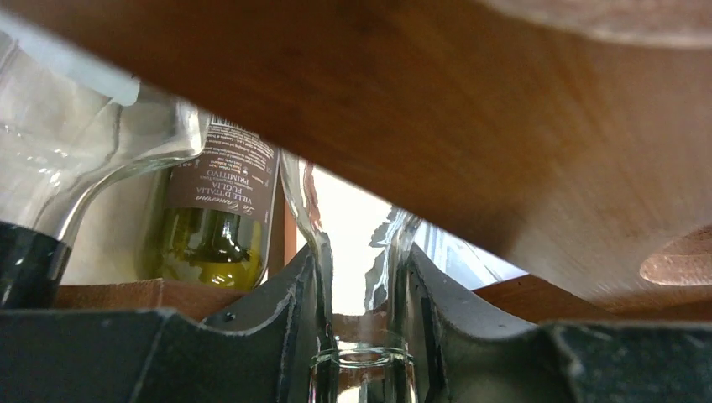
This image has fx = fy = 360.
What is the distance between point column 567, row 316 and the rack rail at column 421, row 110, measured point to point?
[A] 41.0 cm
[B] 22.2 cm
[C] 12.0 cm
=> C
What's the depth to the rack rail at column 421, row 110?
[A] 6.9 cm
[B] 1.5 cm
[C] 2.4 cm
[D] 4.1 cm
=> D
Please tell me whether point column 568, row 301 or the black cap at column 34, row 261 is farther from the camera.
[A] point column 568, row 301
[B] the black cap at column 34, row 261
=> A
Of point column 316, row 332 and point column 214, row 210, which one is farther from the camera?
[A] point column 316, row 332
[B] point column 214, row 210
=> B
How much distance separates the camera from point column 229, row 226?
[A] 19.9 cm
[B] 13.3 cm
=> A
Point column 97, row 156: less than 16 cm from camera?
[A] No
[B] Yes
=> B
